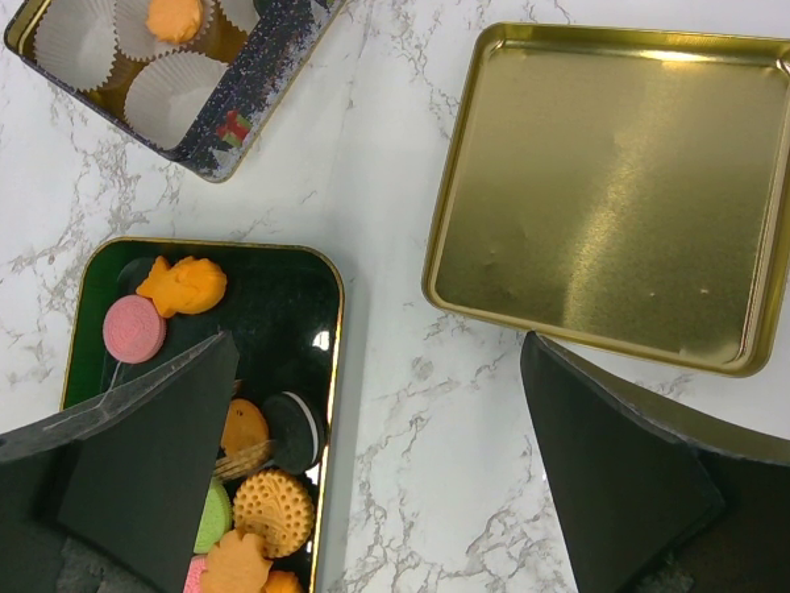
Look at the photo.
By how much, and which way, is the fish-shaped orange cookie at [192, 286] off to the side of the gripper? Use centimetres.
Left by 11.4 cm.

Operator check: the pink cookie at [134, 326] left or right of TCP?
Left.

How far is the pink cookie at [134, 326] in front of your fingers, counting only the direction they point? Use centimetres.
Around 11.3 cm.

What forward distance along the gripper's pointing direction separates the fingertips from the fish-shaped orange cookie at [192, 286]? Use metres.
Around 0.120 m.

